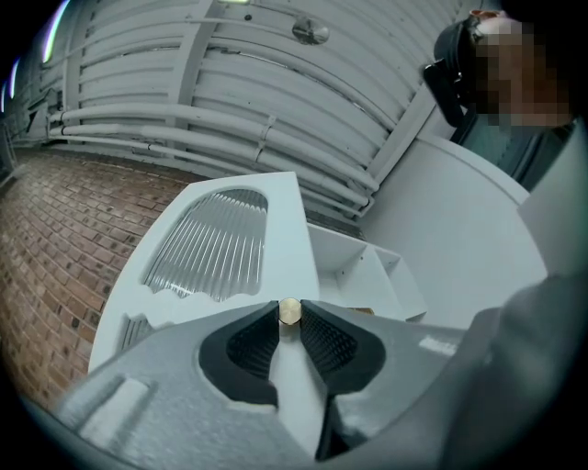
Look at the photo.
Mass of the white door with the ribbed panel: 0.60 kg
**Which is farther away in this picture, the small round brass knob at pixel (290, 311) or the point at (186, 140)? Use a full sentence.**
Of the small round brass knob at pixel (290, 311) and the point at (186, 140), the more remote from the camera is the point at (186, 140).

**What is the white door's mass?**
The white door's mass is 0.60 kg.

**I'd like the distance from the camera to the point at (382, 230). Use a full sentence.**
The z-distance from the camera to the point at (382, 230) is 44.6 inches.

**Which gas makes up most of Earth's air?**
Nitrogen

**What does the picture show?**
A gripper holds a small brass-coloured piece in front of white furniture with a ribbed clear panel, in a space with a brick-patterned floor and white pipes along the wall.

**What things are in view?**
There are gripper jaws, a small brass-coloured piece, a white door with a ribbed clear panel, white compartments, pipes, a brick-patterned floor and part of a person wearing something black on their head.

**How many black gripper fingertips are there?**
Two

